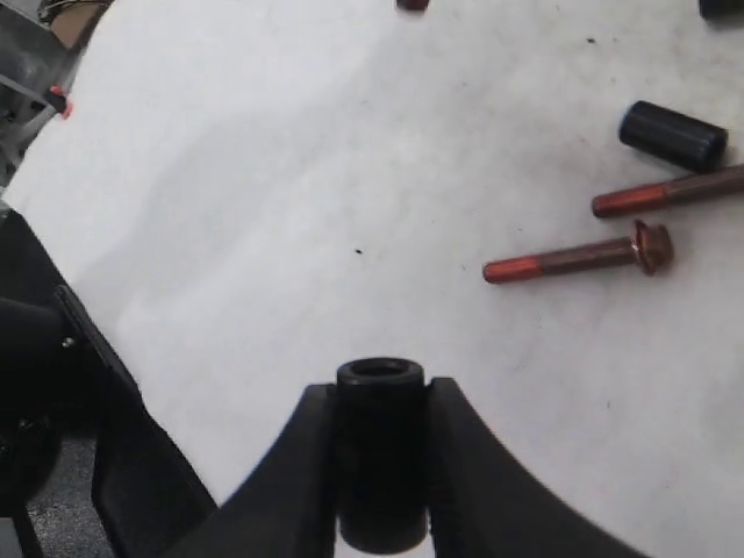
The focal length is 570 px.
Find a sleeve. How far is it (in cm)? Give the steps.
Position in the image: (380, 466)
Edges: (341, 456), (423, 455)
Size in the image = sqrt((423 - 341)**2 + (456 - 455)**2) = 82 px
Actual size ~ 1.5 cm
Distance from the camera = focal length * actual size / size in the image = 570 * 1.5 / 82 = 10.4 cm
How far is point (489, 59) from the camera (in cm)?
29.3
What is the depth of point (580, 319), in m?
0.23
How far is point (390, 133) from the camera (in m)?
0.32
